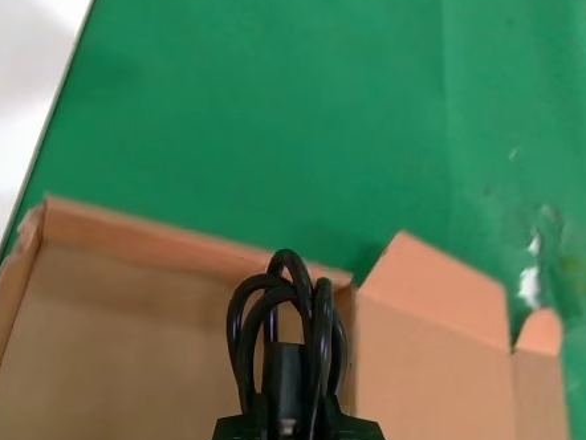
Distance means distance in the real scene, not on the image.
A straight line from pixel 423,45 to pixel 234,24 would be 7.3 inches long.
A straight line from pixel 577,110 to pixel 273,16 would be 13.5 inches long.
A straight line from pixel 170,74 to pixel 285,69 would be 3.7 inches long.
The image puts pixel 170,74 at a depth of 14.2 inches.
